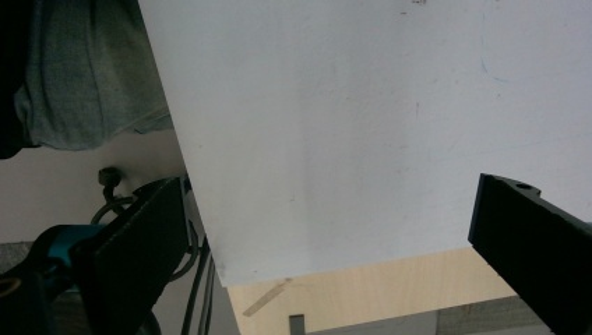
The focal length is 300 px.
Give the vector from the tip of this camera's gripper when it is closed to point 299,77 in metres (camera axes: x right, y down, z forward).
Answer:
(-0.005, -0.091, 0.172)

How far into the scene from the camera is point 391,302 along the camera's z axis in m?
0.431

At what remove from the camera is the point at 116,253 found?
2.50 inches

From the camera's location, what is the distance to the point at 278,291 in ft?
1.328

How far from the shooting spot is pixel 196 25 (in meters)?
0.263

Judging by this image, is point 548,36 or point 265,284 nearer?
point 548,36

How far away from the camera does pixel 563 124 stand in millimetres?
324

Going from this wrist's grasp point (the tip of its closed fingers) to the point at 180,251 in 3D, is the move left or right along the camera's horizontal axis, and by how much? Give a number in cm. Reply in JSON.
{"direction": "left", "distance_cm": 4.4}

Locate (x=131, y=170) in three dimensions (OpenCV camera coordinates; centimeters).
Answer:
(-55.4, 1.3, 102.5)

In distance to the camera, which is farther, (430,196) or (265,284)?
(265,284)

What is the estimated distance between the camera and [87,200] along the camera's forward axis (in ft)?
3.437

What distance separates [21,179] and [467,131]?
129.0 centimetres

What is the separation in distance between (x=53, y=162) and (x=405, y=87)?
1.142 metres

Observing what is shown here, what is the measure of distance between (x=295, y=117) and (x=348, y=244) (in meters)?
0.165

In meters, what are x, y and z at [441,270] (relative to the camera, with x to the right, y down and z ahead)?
(0.202, 0.143, 0.418)

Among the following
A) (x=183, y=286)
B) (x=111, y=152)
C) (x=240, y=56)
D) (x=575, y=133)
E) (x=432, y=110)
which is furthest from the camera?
(x=183, y=286)

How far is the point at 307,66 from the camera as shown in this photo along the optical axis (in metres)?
0.282

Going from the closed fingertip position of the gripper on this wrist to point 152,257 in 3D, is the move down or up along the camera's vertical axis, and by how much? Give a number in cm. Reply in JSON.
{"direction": "down", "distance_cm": 1.7}

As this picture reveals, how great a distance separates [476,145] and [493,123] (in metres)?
0.028

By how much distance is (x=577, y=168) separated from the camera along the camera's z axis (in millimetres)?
344

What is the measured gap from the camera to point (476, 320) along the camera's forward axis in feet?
4.495

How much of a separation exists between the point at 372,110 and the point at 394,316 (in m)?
0.313

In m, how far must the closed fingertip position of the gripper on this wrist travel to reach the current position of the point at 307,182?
0.212

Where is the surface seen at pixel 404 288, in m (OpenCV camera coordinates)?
(0.153, 0.170, 0.424)

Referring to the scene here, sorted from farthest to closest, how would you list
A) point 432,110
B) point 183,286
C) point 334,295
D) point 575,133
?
point 183,286 → point 334,295 → point 575,133 → point 432,110

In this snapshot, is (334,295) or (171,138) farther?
(171,138)
